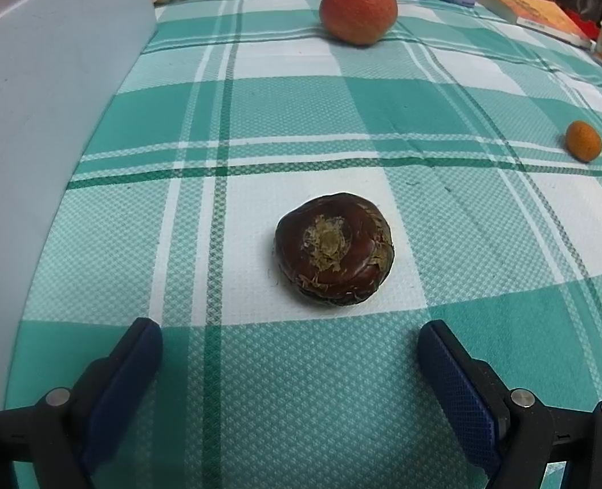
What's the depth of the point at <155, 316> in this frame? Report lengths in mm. 120 mm
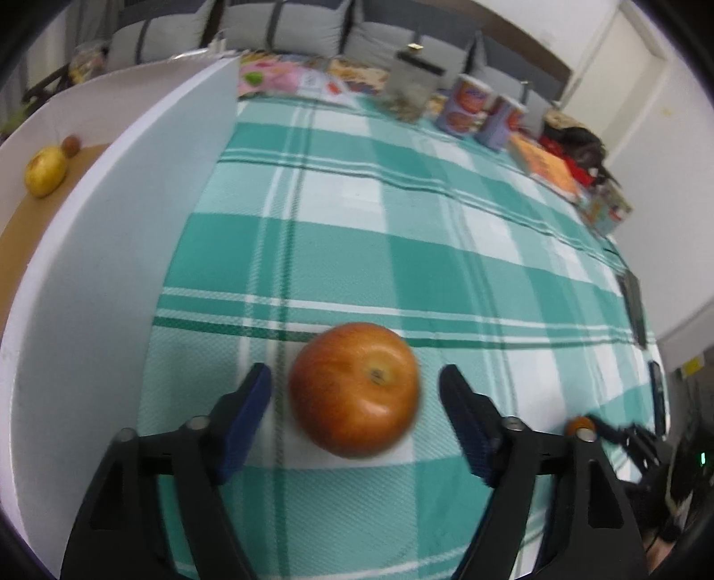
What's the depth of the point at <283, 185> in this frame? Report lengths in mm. 232 mm
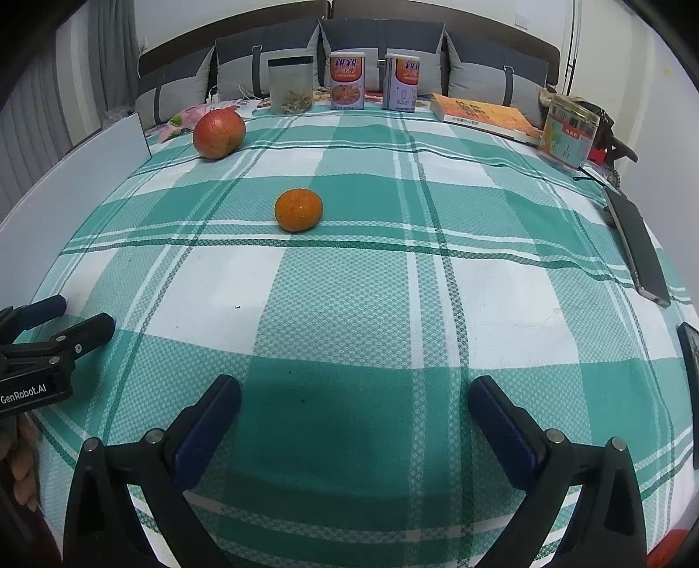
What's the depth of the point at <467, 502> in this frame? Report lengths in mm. 78 mm
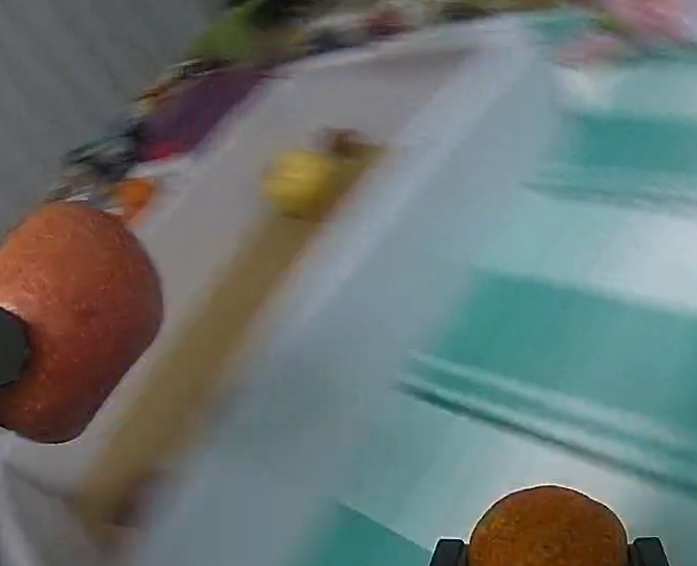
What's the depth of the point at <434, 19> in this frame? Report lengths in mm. 1133 mm
